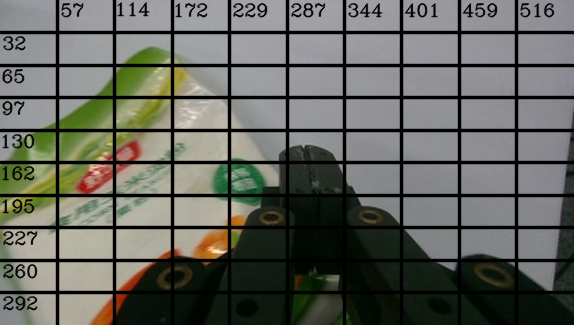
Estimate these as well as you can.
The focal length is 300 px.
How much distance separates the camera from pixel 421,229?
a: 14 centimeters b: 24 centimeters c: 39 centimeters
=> a
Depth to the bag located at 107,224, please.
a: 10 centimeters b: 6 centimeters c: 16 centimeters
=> c
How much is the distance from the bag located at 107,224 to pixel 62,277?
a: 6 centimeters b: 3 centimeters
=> b
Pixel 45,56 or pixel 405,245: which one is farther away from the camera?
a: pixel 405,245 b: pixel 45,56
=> b
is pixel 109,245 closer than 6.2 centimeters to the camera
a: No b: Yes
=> a
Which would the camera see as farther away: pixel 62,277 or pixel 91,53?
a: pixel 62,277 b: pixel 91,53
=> b
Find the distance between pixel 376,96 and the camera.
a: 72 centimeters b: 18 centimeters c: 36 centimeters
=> b
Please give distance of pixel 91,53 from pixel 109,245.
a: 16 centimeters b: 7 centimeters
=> a
